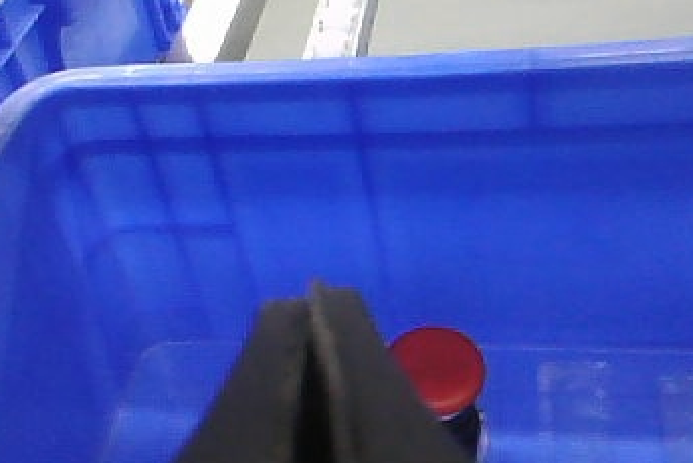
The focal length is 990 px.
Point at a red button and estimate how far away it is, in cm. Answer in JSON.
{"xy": [443, 362], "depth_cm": 37.6}
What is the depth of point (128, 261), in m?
0.47
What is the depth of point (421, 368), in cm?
37.6
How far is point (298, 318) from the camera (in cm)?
10.6
